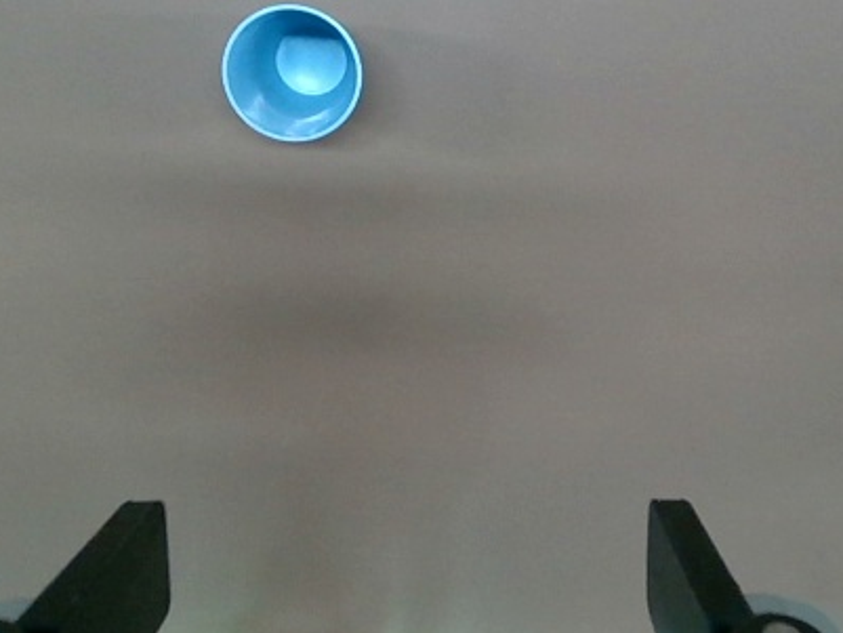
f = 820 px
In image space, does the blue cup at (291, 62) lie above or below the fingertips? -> Above.
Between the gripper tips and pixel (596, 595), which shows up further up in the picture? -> The gripper tips.
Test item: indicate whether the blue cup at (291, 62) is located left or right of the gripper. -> Left.
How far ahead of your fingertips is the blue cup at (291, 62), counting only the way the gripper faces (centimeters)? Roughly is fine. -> 41cm.
